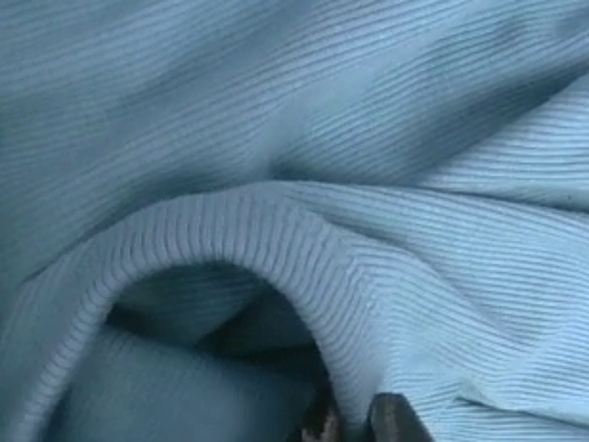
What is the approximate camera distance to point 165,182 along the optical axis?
0.144 meters

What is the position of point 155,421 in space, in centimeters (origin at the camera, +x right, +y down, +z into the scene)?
(-2.8, 4.0, 15.0)

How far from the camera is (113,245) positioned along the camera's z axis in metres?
0.137

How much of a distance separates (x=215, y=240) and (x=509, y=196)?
0.230 feet

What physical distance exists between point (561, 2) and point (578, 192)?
0.135 ft

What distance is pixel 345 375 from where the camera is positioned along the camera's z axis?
0.444 ft

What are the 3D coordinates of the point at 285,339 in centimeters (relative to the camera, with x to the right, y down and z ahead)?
(-0.2, 2.6, 16.5)

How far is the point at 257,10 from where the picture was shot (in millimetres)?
145

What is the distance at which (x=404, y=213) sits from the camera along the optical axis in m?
0.157

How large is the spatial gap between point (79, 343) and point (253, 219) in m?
0.038

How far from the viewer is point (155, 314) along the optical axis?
0.507ft

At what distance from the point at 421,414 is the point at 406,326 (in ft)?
0.113

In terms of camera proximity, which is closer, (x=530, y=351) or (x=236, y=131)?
(x=236, y=131)

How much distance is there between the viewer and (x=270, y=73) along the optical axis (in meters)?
0.140

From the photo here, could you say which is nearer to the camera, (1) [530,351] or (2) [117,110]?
(2) [117,110]

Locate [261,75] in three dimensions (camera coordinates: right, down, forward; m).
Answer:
(-0.006, -0.026, 0.140)

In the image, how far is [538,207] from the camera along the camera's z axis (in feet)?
0.547

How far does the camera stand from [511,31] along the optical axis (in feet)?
0.521

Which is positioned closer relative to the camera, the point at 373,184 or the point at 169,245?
the point at 169,245

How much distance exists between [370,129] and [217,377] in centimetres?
6.0

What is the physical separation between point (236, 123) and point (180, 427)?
0.061 m
